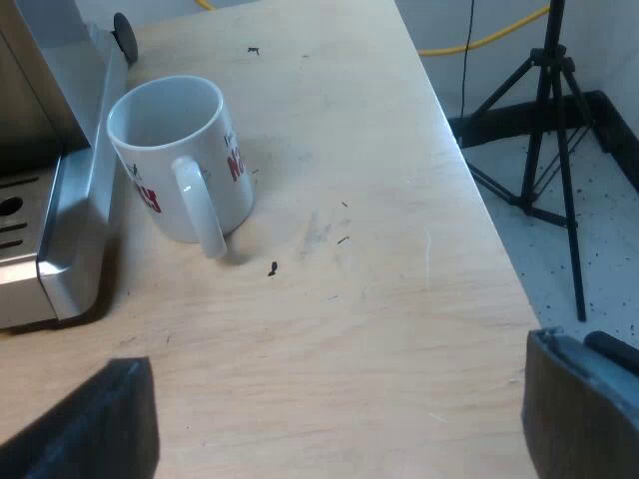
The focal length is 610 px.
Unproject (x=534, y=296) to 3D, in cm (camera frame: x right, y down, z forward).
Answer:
(45.0, 10.2, 133.8)

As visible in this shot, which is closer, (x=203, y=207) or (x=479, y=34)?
(x=203, y=207)

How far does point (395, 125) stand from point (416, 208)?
0.10 meters

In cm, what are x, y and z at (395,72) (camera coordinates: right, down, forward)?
(6.4, -17.0, 58.4)

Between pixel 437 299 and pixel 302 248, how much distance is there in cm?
10.8

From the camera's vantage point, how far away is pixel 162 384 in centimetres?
39.0

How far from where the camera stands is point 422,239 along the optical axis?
1.451ft

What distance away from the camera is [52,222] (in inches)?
16.52

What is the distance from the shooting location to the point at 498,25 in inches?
49.09

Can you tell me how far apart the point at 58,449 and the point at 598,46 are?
1660mm

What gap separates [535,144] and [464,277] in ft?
3.35

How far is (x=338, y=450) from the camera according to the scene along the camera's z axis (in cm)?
34.6

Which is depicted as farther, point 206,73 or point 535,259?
point 535,259

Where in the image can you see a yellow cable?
[489,40]

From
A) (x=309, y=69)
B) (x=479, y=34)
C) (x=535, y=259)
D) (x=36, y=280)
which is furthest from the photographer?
(x=535, y=259)

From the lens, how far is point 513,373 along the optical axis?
0.36 meters

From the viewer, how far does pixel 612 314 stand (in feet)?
4.23

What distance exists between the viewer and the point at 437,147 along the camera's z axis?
0.51 metres

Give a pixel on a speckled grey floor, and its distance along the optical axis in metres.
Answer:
(599, 230), 1.443 metres
